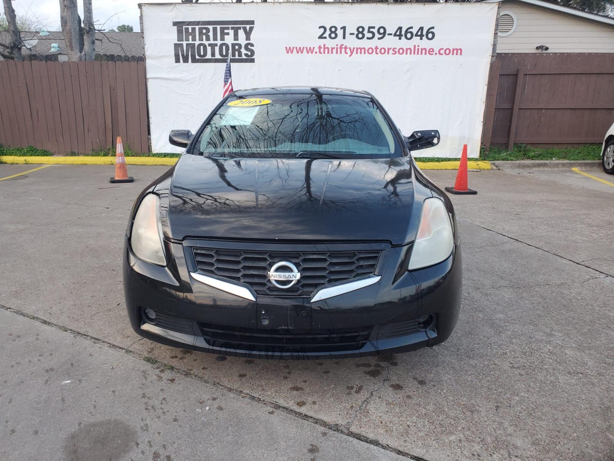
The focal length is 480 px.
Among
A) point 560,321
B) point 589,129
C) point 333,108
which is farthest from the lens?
point 589,129

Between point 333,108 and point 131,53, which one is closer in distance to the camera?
point 333,108

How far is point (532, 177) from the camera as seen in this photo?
9.12m

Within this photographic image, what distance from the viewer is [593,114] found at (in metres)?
10.6

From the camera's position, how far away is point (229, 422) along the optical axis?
7.42 feet

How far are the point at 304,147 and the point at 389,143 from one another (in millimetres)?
658

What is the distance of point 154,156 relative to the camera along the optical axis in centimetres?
1057

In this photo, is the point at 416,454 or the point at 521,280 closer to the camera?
the point at 416,454

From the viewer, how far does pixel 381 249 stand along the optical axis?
2.31 m

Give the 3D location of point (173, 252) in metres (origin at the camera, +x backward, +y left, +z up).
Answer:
(-2.35, 0.66, -0.11)

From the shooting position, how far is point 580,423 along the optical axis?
2258mm

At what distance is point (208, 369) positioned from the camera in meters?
2.70

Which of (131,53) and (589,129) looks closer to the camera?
(589,129)

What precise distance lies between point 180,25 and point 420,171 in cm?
853

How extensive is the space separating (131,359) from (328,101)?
8.27ft

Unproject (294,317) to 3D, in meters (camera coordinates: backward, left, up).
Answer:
(-2.19, 0.06, -0.40)

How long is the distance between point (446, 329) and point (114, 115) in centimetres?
1008

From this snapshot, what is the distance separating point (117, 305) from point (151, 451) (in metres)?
1.61

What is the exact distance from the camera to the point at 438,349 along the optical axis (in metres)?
2.93

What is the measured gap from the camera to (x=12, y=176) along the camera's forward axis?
8836mm

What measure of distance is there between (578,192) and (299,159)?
6397 mm

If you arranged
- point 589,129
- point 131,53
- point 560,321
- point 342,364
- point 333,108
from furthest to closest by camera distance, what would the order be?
point 131,53 > point 589,129 > point 333,108 > point 560,321 > point 342,364

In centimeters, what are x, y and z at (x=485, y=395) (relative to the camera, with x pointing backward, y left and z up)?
(-247, -93, -86)
